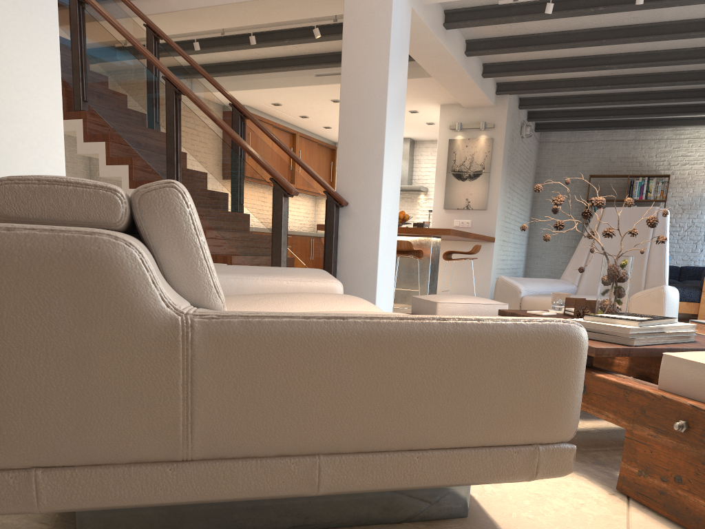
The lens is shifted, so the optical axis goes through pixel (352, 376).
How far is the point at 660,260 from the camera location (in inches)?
146

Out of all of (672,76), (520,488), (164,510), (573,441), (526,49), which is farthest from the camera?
(672,76)

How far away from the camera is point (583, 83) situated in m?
8.07

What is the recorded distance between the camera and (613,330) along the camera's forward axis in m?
1.87

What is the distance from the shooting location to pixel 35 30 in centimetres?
212

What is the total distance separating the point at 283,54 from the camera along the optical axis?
769 centimetres

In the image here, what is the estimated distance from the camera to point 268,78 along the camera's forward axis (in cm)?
850

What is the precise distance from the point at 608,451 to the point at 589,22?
5876mm

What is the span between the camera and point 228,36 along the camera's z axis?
7.08m

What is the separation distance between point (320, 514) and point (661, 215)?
3.42 m

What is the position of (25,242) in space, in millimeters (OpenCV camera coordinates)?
(-477, -195, 876)

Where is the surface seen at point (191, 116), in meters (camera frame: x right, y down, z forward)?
(-1.28, -2.06, 4.75)

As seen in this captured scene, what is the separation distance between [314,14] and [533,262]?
7.37 m

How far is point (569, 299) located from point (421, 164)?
9.94 m

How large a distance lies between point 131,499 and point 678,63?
318 inches

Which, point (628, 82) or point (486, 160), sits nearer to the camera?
point (628, 82)

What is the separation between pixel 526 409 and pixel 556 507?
0.53 metres

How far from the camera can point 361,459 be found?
109cm

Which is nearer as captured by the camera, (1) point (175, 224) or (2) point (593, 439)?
(1) point (175, 224)

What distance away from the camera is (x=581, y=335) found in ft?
3.85

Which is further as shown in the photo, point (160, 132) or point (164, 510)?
point (160, 132)

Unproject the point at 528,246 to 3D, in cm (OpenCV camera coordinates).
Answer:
(349, -257, 1192)

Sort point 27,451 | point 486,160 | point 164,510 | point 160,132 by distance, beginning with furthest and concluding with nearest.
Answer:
1. point 486,160
2. point 160,132
3. point 164,510
4. point 27,451
